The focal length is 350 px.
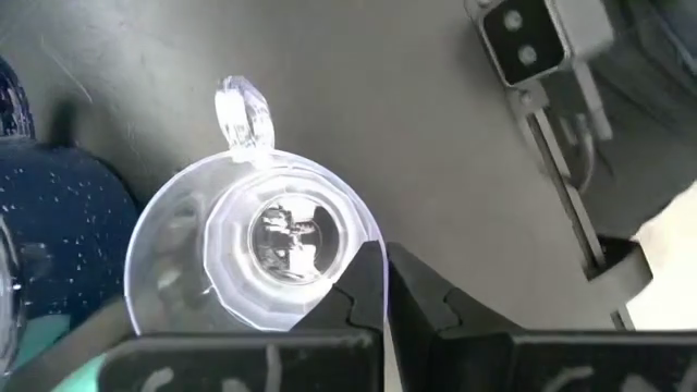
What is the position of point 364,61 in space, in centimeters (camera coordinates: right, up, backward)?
(0.7, 7.6, -19.4)

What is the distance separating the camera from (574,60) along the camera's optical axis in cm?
16.3

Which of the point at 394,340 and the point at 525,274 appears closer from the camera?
the point at 394,340

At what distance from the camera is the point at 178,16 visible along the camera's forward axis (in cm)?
17.8

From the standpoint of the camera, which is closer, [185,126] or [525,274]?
[185,126]

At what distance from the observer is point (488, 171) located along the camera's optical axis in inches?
8.17

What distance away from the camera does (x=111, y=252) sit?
0.470ft

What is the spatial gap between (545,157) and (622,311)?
116 mm

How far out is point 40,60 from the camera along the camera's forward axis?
0.170 metres

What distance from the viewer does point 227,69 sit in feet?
0.601

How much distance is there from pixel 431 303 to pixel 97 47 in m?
0.201

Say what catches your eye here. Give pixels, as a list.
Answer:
- small clear glass cup [256, 245]
- handle [242, 109]

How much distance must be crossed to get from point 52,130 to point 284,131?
113 mm

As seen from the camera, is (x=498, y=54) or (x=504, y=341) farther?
(x=498, y=54)

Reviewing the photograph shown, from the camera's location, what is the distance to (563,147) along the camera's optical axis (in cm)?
20.6

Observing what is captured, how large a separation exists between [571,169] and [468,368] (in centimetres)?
20.6

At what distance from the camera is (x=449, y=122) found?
0.665ft

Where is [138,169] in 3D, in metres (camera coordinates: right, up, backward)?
(-0.108, 0.016, -0.178)
